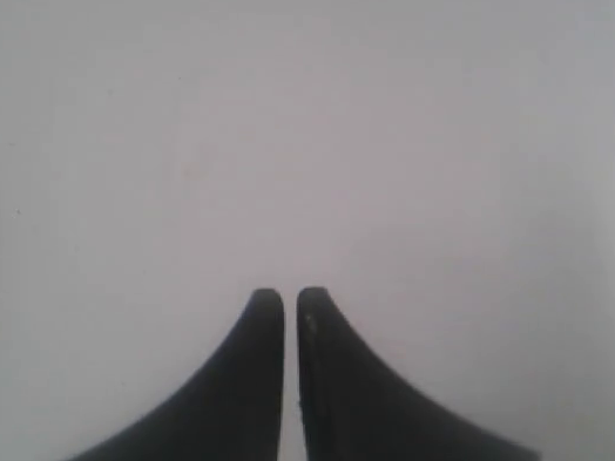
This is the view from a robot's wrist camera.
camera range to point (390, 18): 45.2 cm
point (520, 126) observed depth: 44.5 cm
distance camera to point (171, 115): 43.0 cm
